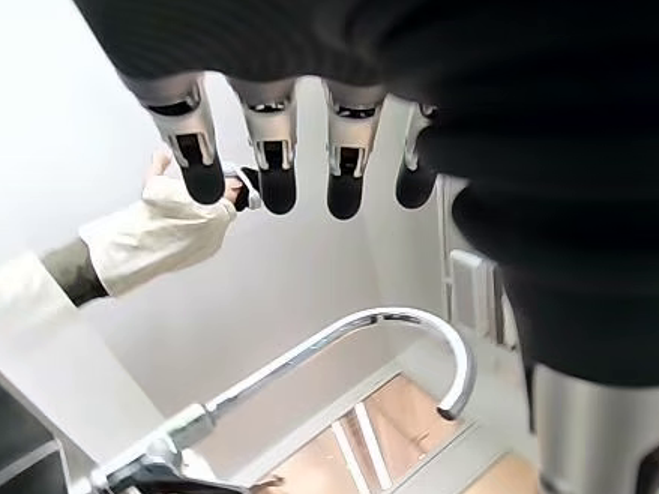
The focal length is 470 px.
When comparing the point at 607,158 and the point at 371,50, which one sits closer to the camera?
the point at 607,158

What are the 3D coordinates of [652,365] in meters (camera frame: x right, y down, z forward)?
(0.043, 0.016, 0.060)

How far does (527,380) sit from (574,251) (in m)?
0.03

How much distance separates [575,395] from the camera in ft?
0.23

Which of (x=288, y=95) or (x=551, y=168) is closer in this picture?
(x=551, y=168)

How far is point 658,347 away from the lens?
0.189 feet

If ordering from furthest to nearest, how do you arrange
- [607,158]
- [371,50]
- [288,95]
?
[288,95] → [371,50] → [607,158]

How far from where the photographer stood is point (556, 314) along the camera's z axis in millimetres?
63

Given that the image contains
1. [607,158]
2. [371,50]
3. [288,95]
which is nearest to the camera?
[607,158]

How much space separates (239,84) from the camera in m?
0.12

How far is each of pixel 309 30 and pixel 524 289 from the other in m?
0.06

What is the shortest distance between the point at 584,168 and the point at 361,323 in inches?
20.30

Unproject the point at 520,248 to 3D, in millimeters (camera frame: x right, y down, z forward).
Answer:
(25, 0, 60)

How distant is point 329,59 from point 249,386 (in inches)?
18.19

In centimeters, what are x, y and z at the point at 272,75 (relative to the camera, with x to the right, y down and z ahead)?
(-1.2, -3.6, 10.6)

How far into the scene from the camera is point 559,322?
0.06 metres

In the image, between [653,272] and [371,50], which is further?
[371,50]

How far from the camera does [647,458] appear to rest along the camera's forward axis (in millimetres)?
68

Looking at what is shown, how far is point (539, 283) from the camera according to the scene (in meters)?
0.06

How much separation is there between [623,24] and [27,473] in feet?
1.56

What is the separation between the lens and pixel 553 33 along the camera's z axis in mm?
50

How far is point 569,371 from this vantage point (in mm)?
69
